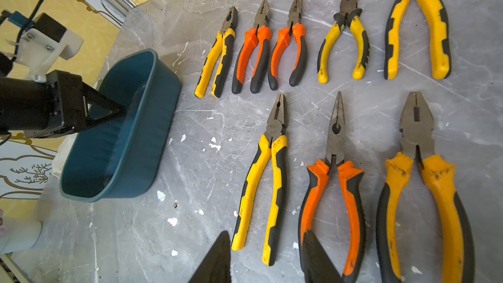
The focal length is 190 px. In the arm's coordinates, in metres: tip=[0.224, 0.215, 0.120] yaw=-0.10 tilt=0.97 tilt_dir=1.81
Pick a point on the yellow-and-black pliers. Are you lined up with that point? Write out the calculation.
Yellow-and-black pliers: pixel (272, 145)
Spot straight below the gripper: (313, 234)
Offset right in the image ≈ -0.035 m
Offset up in the image ≈ 0.087 m
Image right, in the arm's axes = (cos(yaw), sin(yaw)) = (cos(-0.10), sin(-0.10)) = (0.995, -0.100)
Image up, in the arm's axes = (-sin(yaw), cos(yaw)) = (0.100, 0.995)
Move = offset right · image right + offset up · image up = -0.035 · (0.995, -0.100) + 0.087 · (0.100, 0.995) = (-0.026, 0.090) m
Goal = tip + move = (0.224, 0.215) + (-0.026, 0.090) = (0.198, 0.305) m
Length of the move = √((-0.026)² + 0.090²) = 0.094 m
Lined up (within 0.02 m)? 0.094 ≥ 0.02, so no
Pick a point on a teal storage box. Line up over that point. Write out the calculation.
Teal storage box: pixel (127, 143)
Spot straight below the gripper: (313, 234)
Offset right in the image ≈ -0.231 m
Offset up in the image ≈ 0.102 m
Image right, in the arm's axes = (cos(yaw), sin(yaw)) = (cos(-0.10), sin(-0.10)) = (0.995, -0.100)
Image up, in the arm's axes = (-sin(yaw), cos(yaw)) = (0.100, 0.995)
Move = offset right · image right + offset up · image up = -0.231 · (0.995, -0.100) + 0.102 · (0.100, 0.995) = (-0.220, 0.125) m
Goal = tip + move = (0.224, 0.215) + (-0.220, 0.125) = (0.004, 0.340) m
Length of the move = √((-0.220)² + 0.125²) = 0.253 m
Lined up to begin with (within 0.02 m)? 0.253 ≥ 0.02, so no
